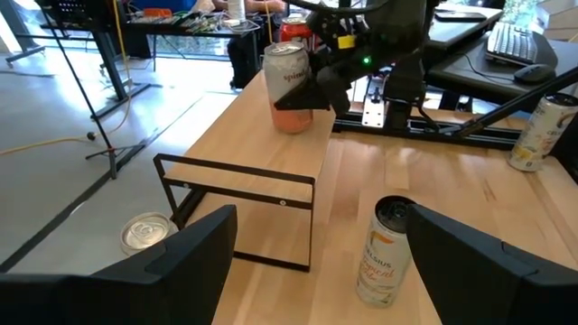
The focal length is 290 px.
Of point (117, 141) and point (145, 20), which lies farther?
point (117, 141)

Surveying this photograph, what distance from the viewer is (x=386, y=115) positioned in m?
0.721

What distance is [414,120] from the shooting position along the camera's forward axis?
2.423 ft

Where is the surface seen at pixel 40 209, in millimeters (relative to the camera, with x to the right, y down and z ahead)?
(-1471, 259, 1690)

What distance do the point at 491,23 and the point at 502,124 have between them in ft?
2.023

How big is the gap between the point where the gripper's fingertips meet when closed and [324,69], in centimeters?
27.6

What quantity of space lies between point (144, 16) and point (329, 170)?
2.158m

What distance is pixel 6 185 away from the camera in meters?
1.860

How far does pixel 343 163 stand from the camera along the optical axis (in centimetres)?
63.5

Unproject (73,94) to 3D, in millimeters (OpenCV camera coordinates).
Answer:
(-2221, -727, 2944)

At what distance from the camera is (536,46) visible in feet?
3.192

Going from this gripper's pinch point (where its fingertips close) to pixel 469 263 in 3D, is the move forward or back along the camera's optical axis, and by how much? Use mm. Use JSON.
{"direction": "back", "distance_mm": 38}

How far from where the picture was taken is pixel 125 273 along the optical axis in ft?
0.193

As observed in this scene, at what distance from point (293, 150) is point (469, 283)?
1.169ft

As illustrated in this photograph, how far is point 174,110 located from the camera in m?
2.648

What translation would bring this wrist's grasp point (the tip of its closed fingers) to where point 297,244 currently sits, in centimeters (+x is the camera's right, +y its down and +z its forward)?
(-0.1, 10.8, 36.2)

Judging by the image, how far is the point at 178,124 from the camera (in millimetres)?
2453

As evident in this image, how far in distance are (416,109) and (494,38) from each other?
50.9cm

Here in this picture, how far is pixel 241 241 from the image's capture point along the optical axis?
0.476m

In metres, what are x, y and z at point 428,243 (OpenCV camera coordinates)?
(0.042, 0.024, 0.089)

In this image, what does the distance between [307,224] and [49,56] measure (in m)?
4.867

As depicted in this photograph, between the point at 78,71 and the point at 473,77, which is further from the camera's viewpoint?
the point at 78,71

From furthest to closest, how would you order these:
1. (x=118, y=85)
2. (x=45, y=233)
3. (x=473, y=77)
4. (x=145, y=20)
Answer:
1. (x=118, y=85)
2. (x=145, y=20)
3. (x=45, y=233)
4. (x=473, y=77)

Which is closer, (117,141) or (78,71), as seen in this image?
(117,141)

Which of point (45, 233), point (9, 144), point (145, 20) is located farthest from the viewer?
point (9, 144)

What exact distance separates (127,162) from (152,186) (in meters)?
0.363

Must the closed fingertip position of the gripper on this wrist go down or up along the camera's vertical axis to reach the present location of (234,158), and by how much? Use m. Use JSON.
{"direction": "up", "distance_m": 0.029}
